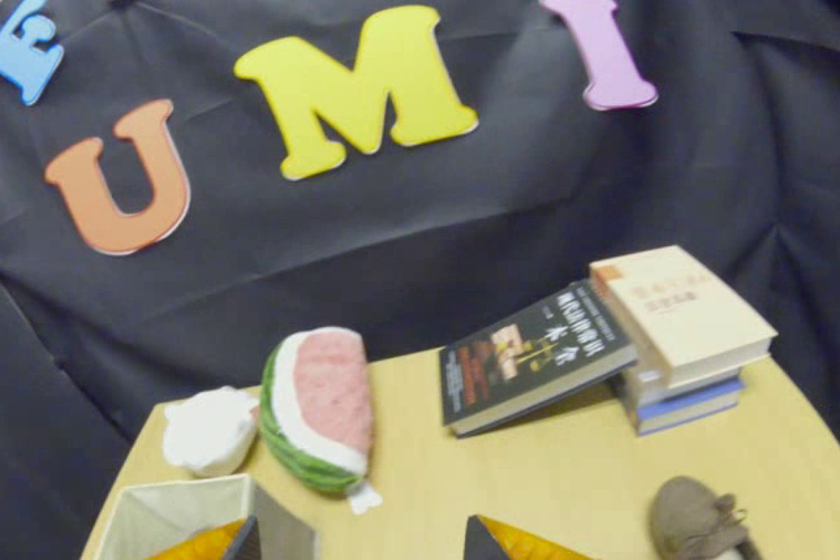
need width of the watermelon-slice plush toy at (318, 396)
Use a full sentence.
The real-world width of the watermelon-slice plush toy at (318, 396) is close to 14.6 centimetres.
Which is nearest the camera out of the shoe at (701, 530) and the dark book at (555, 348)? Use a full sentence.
Between the dark book at (555, 348) and the shoe at (701, 530), the nearer to the camera turns out to be the shoe.
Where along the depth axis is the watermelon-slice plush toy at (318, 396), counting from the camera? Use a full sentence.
The depth of the watermelon-slice plush toy at (318, 396) is 52.8 centimetres.
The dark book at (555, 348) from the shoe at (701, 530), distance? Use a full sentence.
A string stretched from the dark book at (555, 348) to the shoe at (701, 530) would measure 32.8 centimetres.
